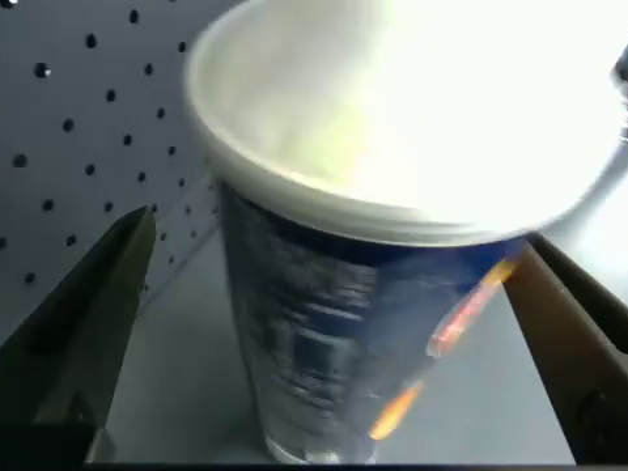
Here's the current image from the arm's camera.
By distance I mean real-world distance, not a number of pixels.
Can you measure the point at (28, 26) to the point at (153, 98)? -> 7.7 cm
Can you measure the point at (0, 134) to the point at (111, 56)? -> 6.5 cm
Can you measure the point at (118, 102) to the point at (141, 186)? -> 5.2 cm
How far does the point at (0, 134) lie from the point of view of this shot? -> 16.7 cm
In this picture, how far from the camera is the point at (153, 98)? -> 23.7 cm
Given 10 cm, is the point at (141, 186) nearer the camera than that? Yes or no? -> no
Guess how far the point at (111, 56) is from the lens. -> 20.3 cm
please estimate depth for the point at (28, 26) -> 16.4 cm
